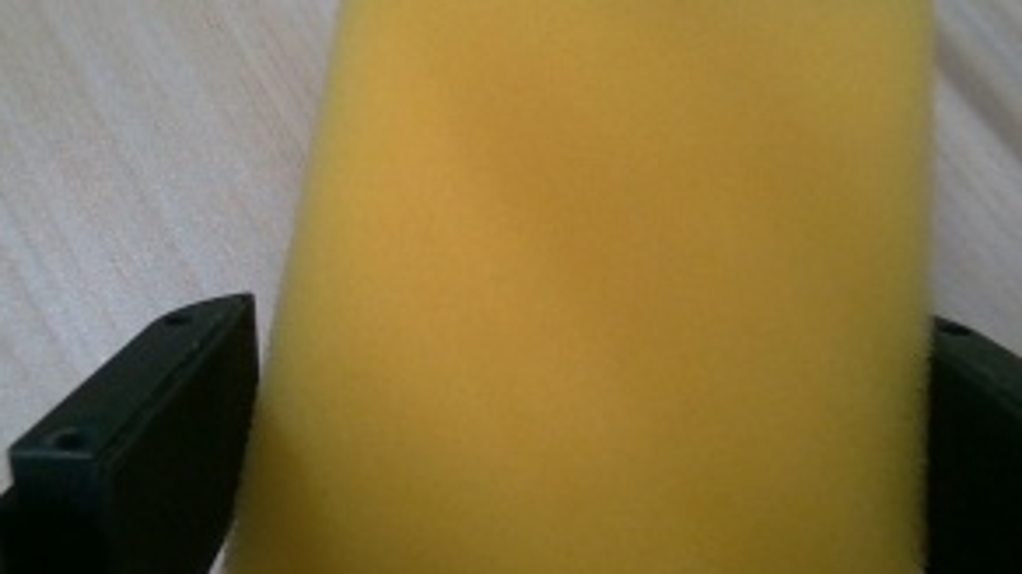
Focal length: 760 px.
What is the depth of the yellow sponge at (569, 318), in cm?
8.5
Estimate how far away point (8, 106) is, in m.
0.124
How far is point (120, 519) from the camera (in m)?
0.063
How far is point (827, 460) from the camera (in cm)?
7.9
